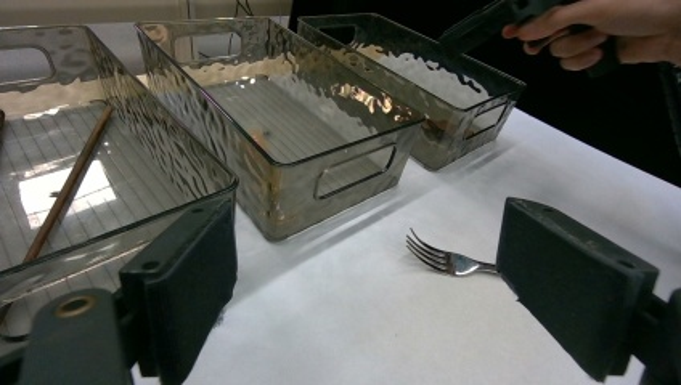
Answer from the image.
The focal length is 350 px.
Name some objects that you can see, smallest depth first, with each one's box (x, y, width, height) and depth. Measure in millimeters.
- silver metal fork: [406, 228, 92, 48], 278 mm
- clear gray plastic bin: [0, 26, 238, 309], 292 mm
- clear gray plastic bin: [137, 18, 285, 223], 376 mm
- clear gray plastic bin: [297, 13, 228, 157], 474 mm

